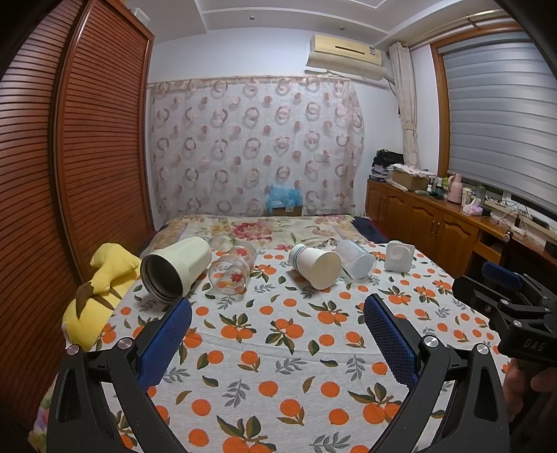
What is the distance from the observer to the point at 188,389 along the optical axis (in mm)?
179

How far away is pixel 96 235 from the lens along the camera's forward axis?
68.9cm

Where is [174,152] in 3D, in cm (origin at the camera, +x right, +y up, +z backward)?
(-109.4, 89.5, -194.1)

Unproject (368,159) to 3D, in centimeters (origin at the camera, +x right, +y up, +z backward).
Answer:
(104.4, 90.2, -220.8)

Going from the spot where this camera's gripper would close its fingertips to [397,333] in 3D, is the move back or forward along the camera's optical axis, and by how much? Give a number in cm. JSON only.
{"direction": "back", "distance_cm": 5.7}

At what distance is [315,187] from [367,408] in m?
2.237

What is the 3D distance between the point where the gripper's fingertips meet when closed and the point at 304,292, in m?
0.244

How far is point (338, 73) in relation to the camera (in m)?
1.795

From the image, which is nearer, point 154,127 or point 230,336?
point 230,336

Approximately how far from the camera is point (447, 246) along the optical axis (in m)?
1.170

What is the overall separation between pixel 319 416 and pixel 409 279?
33.6cm

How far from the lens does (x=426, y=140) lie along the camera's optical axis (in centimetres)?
166.7

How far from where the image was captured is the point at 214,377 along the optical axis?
0.200 meters

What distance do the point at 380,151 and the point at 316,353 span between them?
239.1 centimetres

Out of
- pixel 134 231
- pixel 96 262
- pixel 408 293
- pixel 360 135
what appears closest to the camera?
pixel 408 293

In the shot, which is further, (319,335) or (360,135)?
(360,135)

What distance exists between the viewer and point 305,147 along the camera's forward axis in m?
2.109

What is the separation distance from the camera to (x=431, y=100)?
4.599ft

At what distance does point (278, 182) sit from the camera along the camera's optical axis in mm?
2229

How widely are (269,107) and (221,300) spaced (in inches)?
83.86

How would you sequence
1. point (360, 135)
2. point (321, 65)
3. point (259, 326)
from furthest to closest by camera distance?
1. point (360, 135)
2. point (321, 65)
3. point (259, 326)

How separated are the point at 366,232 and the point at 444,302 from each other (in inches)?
43.01

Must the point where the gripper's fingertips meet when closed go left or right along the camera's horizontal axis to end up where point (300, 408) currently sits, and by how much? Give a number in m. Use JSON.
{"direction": "right", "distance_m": 0.023}

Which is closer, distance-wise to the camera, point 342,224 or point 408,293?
point 408,293

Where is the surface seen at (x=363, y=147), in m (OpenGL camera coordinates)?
(0.966, 1.016, -2.148)

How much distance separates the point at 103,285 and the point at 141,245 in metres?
0.788

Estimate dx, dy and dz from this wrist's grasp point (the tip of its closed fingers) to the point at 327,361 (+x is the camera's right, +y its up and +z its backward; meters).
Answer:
(0.060, -0.116, -0.094)
